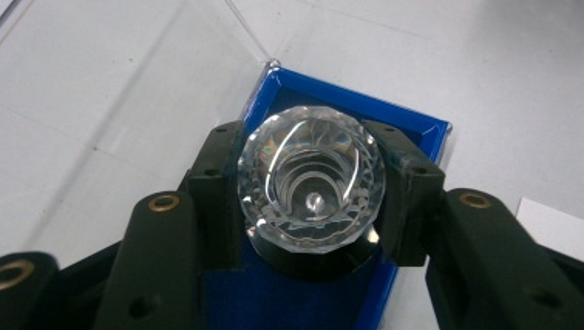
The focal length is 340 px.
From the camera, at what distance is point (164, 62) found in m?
0.182

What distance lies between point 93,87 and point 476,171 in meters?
0.198

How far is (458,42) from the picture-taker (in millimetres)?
171

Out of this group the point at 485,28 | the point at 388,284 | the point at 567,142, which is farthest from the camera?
the point at 485,28

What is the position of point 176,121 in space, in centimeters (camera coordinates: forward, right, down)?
(17.0, -5.9, -2.2)

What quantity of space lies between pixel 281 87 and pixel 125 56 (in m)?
0.096

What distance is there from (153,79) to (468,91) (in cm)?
16.0

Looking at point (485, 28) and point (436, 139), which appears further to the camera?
point (485, 28)

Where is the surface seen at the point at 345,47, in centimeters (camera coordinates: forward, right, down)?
(17.5, 2.8, -6.1)

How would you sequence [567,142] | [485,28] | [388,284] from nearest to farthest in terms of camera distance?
[388,284], [567,142], [485,28]

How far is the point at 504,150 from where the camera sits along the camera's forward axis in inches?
5.98

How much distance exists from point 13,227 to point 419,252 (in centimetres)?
18.4

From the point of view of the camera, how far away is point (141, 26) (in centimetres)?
19.1

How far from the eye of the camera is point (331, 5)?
0.605 feet

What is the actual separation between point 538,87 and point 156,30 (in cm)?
19.9

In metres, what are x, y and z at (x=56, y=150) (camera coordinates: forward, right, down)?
(0.171, -0.122, -0.008)

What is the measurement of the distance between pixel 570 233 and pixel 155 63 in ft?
0.694

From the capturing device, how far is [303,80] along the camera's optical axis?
0.153m

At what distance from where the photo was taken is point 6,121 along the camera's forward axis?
17.9 cm

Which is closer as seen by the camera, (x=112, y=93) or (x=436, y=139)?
(x=436, y=139)

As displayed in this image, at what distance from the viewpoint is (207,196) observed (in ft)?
0.260

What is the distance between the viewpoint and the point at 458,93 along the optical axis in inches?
6.39
